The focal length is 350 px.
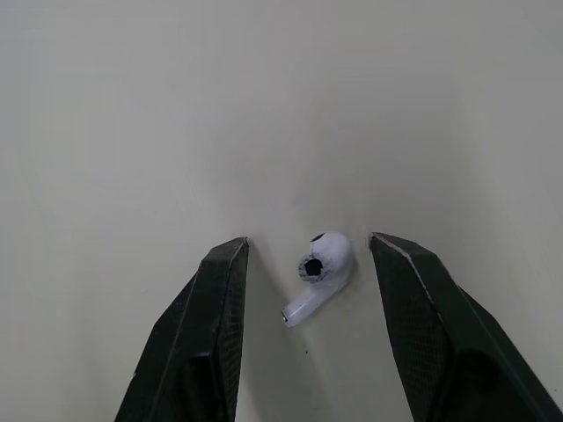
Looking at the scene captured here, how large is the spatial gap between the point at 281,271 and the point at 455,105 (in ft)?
0.250

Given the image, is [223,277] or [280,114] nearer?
[223,277]

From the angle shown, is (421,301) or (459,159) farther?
(459,159)

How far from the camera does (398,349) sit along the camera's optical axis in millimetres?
82

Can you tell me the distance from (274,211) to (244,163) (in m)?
0.018

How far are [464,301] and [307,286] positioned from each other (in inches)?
1.96

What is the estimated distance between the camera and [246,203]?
0.350 feet

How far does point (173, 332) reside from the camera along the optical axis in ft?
0.211

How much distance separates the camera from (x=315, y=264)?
0.103 metres

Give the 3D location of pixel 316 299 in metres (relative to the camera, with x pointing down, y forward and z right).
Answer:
(0.027, 0.104, 0.010)

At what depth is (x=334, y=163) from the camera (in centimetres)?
10.6

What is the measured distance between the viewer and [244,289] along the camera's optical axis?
3.84 inches

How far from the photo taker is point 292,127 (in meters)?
0.106

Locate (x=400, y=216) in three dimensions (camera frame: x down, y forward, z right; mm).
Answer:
(2, 106, 37)

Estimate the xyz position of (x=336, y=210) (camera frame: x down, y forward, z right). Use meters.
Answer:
(0.000, 0.106, 0.017)

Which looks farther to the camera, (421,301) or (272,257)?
(272,257)

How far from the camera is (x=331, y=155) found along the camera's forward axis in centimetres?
10.6

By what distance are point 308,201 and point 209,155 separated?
1.34 inches

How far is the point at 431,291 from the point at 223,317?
0.136 ft

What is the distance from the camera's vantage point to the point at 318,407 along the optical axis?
10.5cm

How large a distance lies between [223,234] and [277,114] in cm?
4.1
